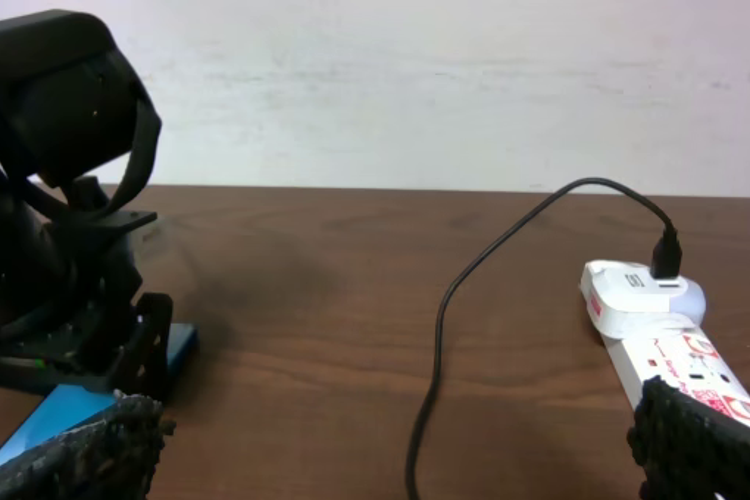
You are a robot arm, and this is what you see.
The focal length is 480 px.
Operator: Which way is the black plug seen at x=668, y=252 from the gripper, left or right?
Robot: Right.
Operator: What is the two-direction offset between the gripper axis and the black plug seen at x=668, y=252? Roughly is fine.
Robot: Right 8 inches / down 2 inches.
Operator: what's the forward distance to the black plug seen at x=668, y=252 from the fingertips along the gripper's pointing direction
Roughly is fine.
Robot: About 9 inches.
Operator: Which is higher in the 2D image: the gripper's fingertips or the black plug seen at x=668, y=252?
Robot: The black plug seen at x=668, y=252.
